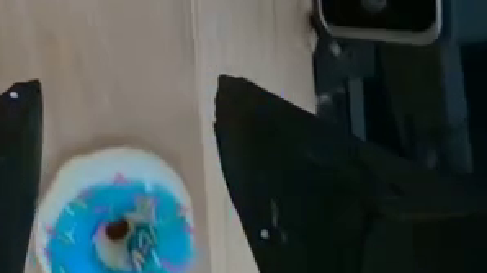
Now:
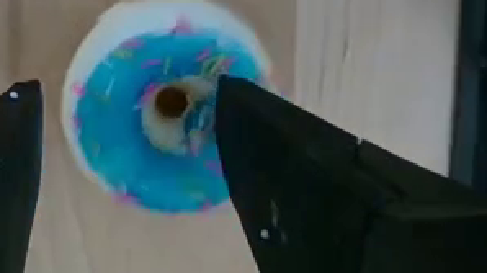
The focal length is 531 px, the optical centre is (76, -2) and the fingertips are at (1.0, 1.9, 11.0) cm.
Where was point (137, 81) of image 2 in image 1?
[91, 223]
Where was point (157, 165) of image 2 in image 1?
out of view
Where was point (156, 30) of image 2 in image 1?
[102, 182]
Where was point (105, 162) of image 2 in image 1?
out of view
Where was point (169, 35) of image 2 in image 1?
[111, 186]
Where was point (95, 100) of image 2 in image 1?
[61, 240]
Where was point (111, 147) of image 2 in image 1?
out of view
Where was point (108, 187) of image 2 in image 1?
out of view
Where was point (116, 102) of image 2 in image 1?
[77, 240]
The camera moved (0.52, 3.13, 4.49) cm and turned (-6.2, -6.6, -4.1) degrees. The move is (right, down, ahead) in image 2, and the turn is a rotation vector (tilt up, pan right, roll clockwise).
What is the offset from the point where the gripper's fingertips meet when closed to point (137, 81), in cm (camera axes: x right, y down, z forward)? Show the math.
Same point in image 1: (91, 223)
Lens distortion: small
Without the rotation = (91, 223) rotated by (6.2, 6.6, 4.1) degrees = (137, 162)
Disparity in y = 162 − 81 = 81 px
Pixels from centre = 162 − (-2) = 164 px
Depth = (focal length × move down − pixels from centre × move ahead) ÷ disparity = (531 × 3.13 − 164 × 4.49) ÷ 81 = (1662.03 − 736.36) ÷ 81 = 925.67 ÷ 81 = 11.4 cm
Right of the camera = (x − centre x) × depth ÷ focal length = (137 − 76) × 11.4 ÷ 531 = 1.3 cm
Down from the camera = (y − centre y) × depth ÷ focal length = (81 − (-2)) × 11.4 ÷ 531 = 1.8 cm
Offset = (right, down, depth) − fingertips = (1.3, 1.8, 11.4) − (1.0, 1.9, 11.0) = (0.3, -0.1, 0.4) cm
Between the fingers? yes
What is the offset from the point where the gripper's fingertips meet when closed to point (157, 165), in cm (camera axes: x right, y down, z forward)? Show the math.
Same point in image 1: out of view, so can't triangulate
Estimated depth ≈ 11.5 cm
Right of the camera = (x − centre x) × depth ÷ focal length = (157 − 76) × 11.5 ÷ 531 = 1.8 cm
Down from the camera = (y − centre y) × depth ÷ focal length = (165 − (-2)) × 11.5 ÷ 531 = 3.6 cm
Offset = (right, down, depth) − fingertips = (1.8, 3.6, 11.5) − (1.0, 1.9, 11.0) = (0.8, 1.7, 0.5) cm
Between the fingers? no
